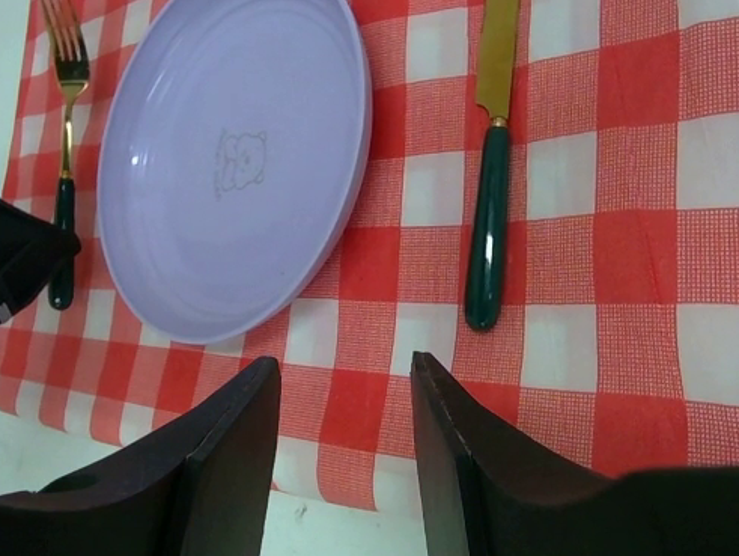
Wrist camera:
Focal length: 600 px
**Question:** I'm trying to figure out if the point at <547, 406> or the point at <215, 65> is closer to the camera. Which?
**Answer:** point at <547, 406>

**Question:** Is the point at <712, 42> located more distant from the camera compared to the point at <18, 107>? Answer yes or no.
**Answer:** No

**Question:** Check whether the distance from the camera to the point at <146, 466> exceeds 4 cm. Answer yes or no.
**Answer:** Yes

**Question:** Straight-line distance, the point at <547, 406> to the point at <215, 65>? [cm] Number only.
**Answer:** 25

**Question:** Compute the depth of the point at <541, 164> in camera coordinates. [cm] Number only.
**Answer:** 23

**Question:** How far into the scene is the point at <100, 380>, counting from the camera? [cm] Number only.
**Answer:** 36

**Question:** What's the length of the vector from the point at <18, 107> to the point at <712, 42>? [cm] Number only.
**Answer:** 47

